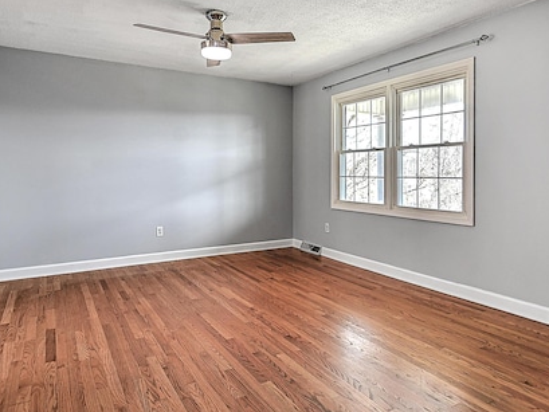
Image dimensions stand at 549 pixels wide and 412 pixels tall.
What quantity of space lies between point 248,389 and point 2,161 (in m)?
3.95

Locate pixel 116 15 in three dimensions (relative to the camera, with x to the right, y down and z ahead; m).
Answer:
(-1.40, -1.69, 3.49)

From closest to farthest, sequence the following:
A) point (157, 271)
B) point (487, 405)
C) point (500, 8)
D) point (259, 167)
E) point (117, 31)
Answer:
point (487, 405) < point (500, 8) < point (117, 31) < point (157, 271) < point (259, 167)

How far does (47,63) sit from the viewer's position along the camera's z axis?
4.69m

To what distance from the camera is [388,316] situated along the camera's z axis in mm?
3385

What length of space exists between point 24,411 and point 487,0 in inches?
160

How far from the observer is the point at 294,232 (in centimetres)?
646

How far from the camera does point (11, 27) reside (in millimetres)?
3838

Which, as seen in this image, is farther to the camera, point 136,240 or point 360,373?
point 136,240

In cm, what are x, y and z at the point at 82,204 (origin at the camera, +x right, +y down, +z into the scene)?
(-231, -3, 497)

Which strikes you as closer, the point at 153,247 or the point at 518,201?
the point at 518,201

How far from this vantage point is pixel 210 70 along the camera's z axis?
5442mm

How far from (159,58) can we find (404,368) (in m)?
4.22

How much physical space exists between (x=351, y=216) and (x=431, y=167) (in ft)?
4.62

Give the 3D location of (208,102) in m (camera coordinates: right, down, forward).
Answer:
(-0.93, -1.48, 5.67)

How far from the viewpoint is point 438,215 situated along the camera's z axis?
13.1ft

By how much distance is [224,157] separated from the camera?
19.2 ft

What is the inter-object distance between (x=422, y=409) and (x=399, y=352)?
65 cm

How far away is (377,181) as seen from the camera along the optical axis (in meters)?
4.85

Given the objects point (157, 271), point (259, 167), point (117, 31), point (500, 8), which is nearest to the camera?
point (500, 8)

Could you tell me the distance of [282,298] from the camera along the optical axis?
3882 millimetres

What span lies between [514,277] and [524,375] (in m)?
1.20

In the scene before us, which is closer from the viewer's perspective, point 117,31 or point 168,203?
point 117,31
